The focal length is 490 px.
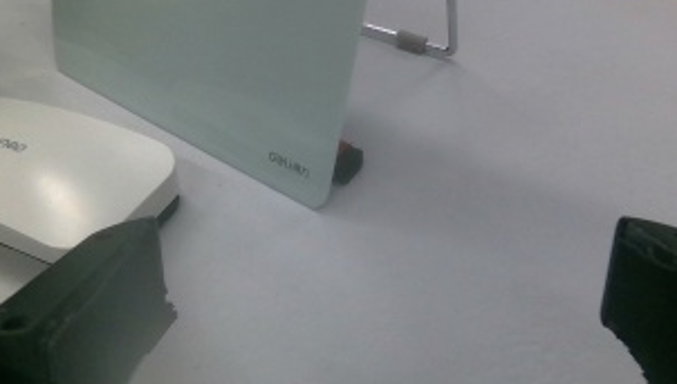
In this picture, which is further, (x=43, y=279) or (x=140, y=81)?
(x=140, y=81)

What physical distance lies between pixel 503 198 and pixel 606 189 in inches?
1.75

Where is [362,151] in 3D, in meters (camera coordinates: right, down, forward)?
(0.010, -0.018, 0.217)

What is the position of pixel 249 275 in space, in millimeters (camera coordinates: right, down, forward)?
(-33, 31, 178)

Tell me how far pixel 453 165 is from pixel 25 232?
0.172 metres

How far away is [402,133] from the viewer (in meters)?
0.239

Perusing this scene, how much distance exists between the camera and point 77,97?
0.900ft

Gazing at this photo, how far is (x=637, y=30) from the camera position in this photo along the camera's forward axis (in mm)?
304

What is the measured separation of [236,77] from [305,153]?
4.7cm

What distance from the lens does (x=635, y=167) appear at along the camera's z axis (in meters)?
0.215

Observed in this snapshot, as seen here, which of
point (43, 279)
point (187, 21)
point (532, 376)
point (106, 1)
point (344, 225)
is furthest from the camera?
point (106, 1)

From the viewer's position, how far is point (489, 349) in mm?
153

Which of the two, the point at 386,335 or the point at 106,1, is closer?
the point at 386,335

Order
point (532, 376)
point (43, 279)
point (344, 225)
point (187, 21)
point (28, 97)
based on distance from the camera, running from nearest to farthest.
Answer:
point (43, 279), point (532, 376), point (344, 225), point (187, 21), point (28, 97)

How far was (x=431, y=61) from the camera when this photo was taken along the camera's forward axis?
288 millimetres

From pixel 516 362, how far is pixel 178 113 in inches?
7.23

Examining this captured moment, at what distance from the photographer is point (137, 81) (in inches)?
9.84

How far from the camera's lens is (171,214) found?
0.665ft

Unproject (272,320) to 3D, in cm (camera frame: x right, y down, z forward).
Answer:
(-2.2, 4.3, 16.4)

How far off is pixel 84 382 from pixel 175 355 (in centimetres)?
9.4

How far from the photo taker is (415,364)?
15.0 centimetres

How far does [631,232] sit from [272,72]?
0.487 feet

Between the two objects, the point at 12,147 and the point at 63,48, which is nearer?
the point at 12,147
